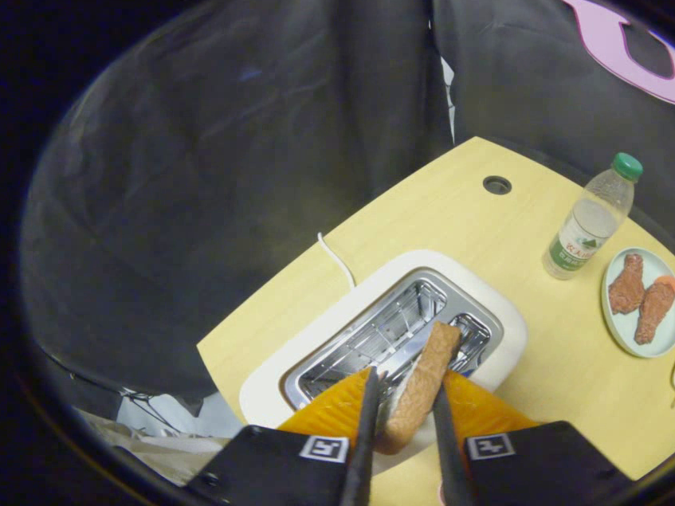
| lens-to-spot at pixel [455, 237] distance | 37.7 centimetres |
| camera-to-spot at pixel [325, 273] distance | 42.6 centimetres |
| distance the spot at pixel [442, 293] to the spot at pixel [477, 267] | 21.2 centimetres |
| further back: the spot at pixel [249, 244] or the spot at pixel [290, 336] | The spot at pixel [249, 244] |
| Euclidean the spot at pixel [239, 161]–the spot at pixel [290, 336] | 37.5 centimetres |
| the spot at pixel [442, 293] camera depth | 16.5 centimetres |
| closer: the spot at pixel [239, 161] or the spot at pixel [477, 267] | The spot at pixel [477, 267] |
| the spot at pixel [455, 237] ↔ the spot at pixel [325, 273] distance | 21.9 centimetres |
